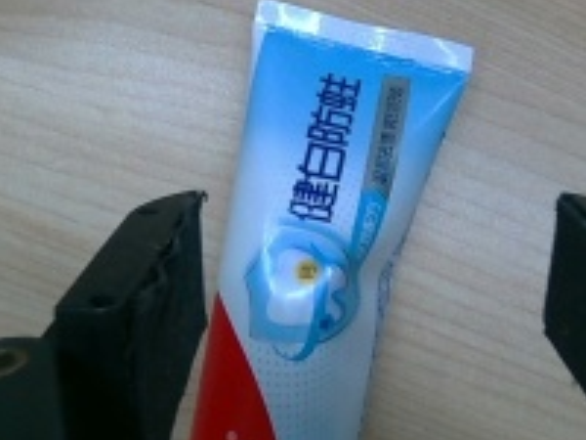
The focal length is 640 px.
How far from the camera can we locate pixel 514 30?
0.18m

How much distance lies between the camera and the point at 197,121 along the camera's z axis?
0.572ft

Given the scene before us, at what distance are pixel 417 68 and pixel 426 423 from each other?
3.71 inches

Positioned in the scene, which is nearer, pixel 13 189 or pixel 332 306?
pixel 332 306

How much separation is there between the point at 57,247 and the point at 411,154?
0.313ft

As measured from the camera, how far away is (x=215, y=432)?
144mm

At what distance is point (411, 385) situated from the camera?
171 millimetres

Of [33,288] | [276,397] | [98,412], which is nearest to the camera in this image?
[98,412]

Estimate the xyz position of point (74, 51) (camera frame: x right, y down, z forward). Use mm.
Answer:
(-59, -46, 175)

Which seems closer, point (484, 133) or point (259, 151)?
point (259, 151)

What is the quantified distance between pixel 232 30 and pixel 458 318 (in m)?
0.10

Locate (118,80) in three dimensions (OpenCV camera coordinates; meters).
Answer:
(-0.047, -0.038, 0.174)

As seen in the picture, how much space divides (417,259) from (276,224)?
4.6 cm

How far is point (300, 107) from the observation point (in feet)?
0.52

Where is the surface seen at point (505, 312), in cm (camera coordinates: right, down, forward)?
(5.8, 2.5, 17.3)

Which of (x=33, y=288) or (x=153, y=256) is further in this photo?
(x=33, y=288)

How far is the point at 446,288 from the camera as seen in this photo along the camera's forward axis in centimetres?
17.3

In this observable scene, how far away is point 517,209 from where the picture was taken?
175 millimetres

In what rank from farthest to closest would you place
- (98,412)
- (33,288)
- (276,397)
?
(33,288), (276,397), (98,412)

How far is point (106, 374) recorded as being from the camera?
0.235 feet

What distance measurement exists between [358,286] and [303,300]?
0.01 m

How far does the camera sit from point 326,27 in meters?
0.17

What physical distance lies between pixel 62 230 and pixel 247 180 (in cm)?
5.4
